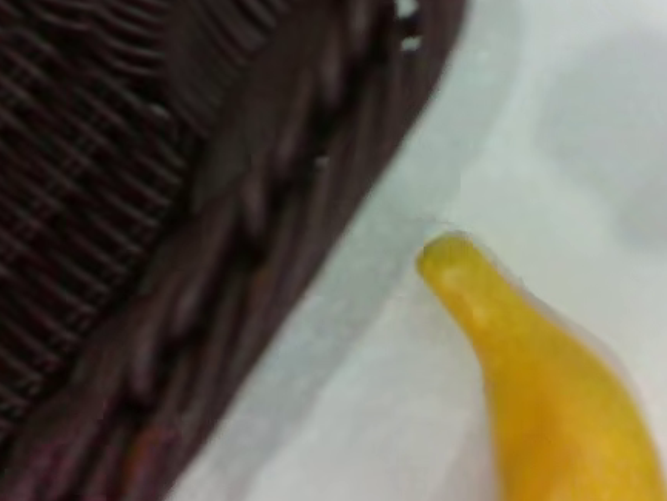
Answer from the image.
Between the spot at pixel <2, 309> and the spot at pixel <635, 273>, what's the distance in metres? Roughly 0.140 m.
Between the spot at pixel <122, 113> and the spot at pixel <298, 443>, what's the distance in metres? Roughly 0.083 m.
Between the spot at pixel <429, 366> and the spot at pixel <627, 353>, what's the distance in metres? Roughly 0.045 m.
